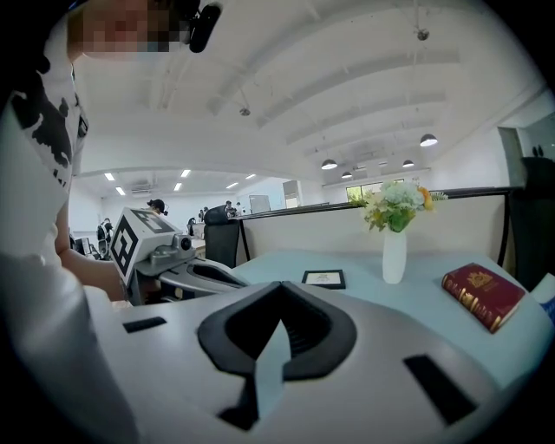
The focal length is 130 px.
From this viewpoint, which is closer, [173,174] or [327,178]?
[173,174]

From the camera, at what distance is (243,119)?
116.68 inches

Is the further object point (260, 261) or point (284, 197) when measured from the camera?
point (284, 197)

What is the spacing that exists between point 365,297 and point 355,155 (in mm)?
6636

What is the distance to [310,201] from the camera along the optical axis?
568.6 centimetres

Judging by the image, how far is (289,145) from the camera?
4.48m

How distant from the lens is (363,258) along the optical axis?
21.35 inches

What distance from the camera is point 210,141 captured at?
2.59m

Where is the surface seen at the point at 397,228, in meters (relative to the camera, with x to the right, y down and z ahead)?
(0.328, 0.027, 0.296)

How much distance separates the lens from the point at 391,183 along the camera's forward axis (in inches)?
10.34

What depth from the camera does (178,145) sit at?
2054 mm

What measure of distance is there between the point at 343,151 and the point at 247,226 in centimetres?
576.7

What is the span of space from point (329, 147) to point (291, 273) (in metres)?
5.52

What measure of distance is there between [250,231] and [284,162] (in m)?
4.08

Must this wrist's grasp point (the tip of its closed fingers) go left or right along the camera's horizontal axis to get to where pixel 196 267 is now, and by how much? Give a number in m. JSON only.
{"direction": "left", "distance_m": 0.103}

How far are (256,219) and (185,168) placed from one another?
96.47 inches

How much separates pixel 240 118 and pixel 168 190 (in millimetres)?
4088

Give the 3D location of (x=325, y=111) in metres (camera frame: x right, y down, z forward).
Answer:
(1.292, -3.140, 3.057)

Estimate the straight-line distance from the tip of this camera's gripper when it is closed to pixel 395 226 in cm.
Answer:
37.9

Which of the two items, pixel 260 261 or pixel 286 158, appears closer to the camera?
pixel 260 261

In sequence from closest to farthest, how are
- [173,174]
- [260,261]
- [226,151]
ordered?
[260,261] < [226,151] < [173,174]

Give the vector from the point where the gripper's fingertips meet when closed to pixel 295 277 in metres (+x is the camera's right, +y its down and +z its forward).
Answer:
(0.064, 0.188, 0.399)

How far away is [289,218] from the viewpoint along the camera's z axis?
860 millimetres

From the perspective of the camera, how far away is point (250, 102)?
2481 mm

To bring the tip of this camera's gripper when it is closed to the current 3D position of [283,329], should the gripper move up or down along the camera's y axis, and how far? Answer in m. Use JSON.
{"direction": "down", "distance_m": 0.217}

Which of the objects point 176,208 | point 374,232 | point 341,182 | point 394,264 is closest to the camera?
point 394,264

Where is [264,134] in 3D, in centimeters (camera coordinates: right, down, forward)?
(-52.4, -271.0, 375.4)
